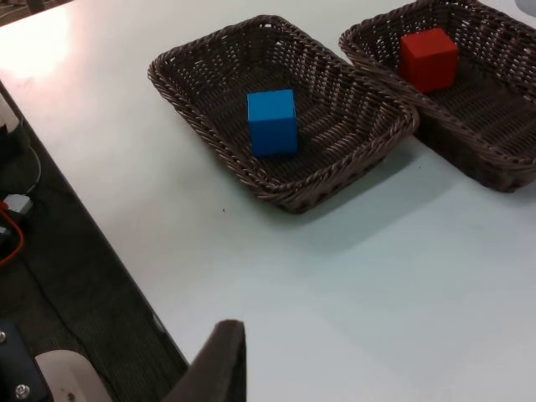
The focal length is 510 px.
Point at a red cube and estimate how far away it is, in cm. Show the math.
Position in the image: (429, 59)
Endpoints: (429, 29), (429, 92)
Span in pixels = 92 - 29 = 63 px
Real span: about 7.1 cm
Depth = focal length * real span / span in pixels = 510 * 7.1 / 63 = 57.5 cm
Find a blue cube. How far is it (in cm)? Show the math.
Position in the image: (272, 123)
Endpoints: (269, 90), (275, 155)
Span in pixels = sqrt((275 - 269)^2 + (155 - 90)^2) = 65 px
Real span: about 6.9 cm
Depth = focal length * real span / span in pixels = 510 * 6.9 / 65 = 54.1 cm
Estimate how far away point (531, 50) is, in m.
0.579
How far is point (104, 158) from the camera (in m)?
0.595
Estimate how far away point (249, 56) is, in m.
0.668
